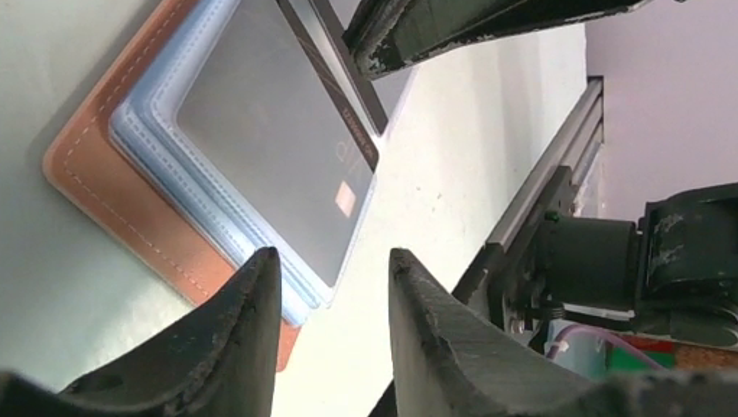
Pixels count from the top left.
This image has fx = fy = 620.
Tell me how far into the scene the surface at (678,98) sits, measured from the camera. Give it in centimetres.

66.6 cm

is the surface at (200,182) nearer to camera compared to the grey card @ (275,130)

yep

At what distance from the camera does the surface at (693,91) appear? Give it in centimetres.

65.4 cm

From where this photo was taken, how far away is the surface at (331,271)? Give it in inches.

7.8 in

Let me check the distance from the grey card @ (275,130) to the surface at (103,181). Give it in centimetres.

5.2 cm

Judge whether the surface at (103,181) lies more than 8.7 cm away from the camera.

yep

